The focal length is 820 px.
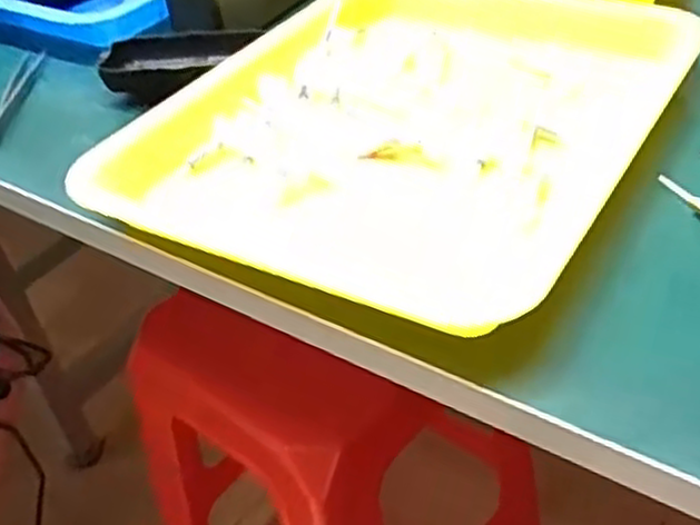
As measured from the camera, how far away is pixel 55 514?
49.13 inches

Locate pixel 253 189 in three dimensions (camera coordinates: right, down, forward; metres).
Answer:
(-0.053, -0.040, 0.458)

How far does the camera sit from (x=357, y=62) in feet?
1.801

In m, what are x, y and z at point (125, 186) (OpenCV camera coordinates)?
(-0.120, -0.041, 0.449)

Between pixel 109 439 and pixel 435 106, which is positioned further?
pixel 109 439

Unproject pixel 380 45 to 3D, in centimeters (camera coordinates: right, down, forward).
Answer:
(2.1, -14.8, 56.0)

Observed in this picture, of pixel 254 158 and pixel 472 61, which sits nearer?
pixel 254 158

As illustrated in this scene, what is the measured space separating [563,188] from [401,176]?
92 mm

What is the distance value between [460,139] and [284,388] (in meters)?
0.290

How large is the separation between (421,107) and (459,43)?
76 mm

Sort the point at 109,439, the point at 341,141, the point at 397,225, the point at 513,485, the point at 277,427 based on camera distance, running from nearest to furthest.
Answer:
1. the point at 397,225
2. the point at 341,141
3. the point at 277,427
4. the point at 513,485
5. the point at 109,439

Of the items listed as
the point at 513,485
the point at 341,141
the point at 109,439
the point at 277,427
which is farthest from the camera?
the point at 109,439

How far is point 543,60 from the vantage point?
0.524 meters

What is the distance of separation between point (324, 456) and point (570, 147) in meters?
0.337

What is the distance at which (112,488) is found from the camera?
1303mm

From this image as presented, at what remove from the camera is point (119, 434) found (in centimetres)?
131.6

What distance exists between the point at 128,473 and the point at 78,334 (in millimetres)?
243

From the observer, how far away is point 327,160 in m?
0.474

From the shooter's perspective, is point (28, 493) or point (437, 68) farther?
point (28, 493)

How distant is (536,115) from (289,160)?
0.489ft

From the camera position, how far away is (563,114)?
0.474 metres

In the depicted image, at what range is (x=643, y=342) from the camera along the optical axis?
34.4 centimetres

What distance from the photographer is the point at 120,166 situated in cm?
45.2
